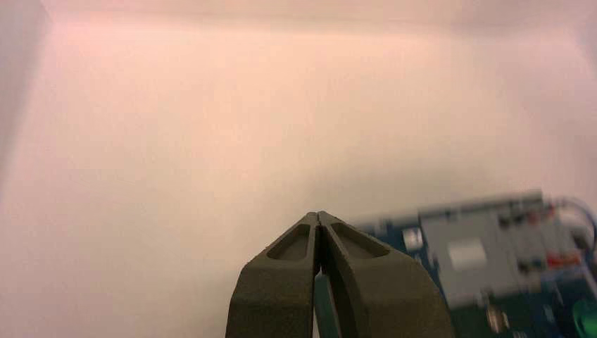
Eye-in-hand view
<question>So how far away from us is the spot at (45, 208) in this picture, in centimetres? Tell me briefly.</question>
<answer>Somewhere near 38.3 cm.</answer>
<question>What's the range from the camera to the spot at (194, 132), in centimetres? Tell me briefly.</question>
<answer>I'd say 46.0 cm.</answer>
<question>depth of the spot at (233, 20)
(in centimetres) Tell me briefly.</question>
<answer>The spot at (233, 20) sits about 56.0 cm away.</answer>
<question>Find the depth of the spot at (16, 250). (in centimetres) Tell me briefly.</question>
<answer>That's 36.0 cm.</answer>
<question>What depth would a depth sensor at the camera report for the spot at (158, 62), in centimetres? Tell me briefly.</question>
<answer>Around 49.9 cm.</answer>
